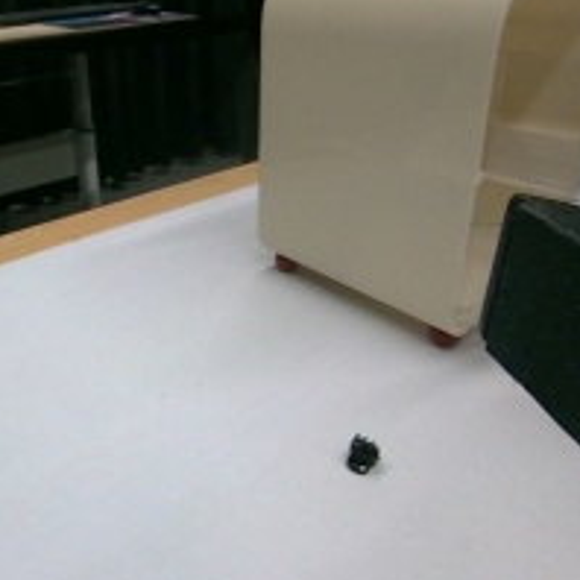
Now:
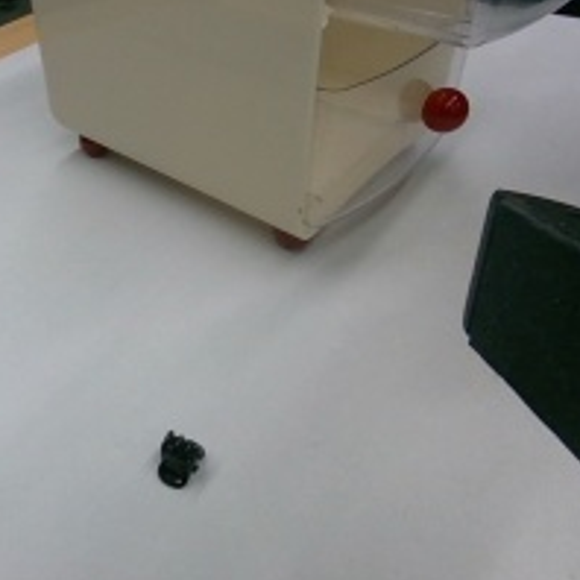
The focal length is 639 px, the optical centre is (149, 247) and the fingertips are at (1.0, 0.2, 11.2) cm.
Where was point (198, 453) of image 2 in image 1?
[377, 454]
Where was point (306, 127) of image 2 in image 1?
[460, 250]
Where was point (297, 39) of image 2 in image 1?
[457, 189]
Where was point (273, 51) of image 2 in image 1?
[441, 197]
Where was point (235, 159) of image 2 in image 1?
[405, 272]
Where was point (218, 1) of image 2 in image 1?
[404, 162]
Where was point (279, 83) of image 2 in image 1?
[444, 219]
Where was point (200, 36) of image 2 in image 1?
[388, 184]
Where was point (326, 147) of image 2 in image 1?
[476, 269]
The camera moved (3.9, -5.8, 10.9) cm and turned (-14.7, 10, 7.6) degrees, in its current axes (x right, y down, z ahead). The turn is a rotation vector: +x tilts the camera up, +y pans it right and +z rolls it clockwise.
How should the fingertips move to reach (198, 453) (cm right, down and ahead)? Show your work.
Same point in image 1: (377, 454)
Lens distortion: small
Corrected for the turn = (377, 454) rotated by (14.7, -10, -7.6) degrees = (263, 256)
Parallax in y = 256 - 453 = -197 px
Pixels from centre = 256 - 247 = 9 px
Depth = (focal length * move down - pixels from centre * move ahead) / parallax = (639 * (-5.8) - 9 * 10.9) / (-197) = (-3706.2 - 98.1) / (-197) = -3804.3 / (-197) = 19.3 cm
Right of the camera = (x - centre x) * depth / focal length = (198 - 149) * 19.3 / 639 = 1.5 cm
Down from the camera = (y - centre y) * depth / focal length = (453 - 247) * 19.3 / 639 = 6.2 cm
From the fingertips = (right, down, depth) - fingertips = (1.5, 6.2, 19.3) - (1.0, 0.2, 11.2) = (0.5, 6.0, 8.1) cm
Between the fingers? no
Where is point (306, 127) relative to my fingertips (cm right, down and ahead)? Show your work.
Same point in image 1: (460, 250)
Lens distortion: small
Corrected for the turn = (460, 250) rotated by (14.7, -10, -7.6) degrees = (328, 55)
Parallax in y = 55 - 127 = -72 px
Pixels from centre = 55 - 247 = -192 px
Depth = (focal length * move down - pixels from centre * move ahead) / parallax = (639 * (-5.8) - (-192) * 10.9) / (-72) = (-3706.2 - (-2092.8)) / (-72) = -1613.4 / (-72) = 22.4 cm
Right of the camera = (x - centre x) * depth / focal length = (306 - 149) * 22.4 / 639 = 5.5 cm
Down from the camera = (y - centre y) * depth / focal length = (127 - 247) * 22.4 / 639 = -4.2 cm
From the fingertips = (right, down, depth) - fingertips = (5.5, -4.2, 22.4) - (1.0, 0.2, 11.2) = (4.5, -4.4, 11.2) cm
Between the fingers? no
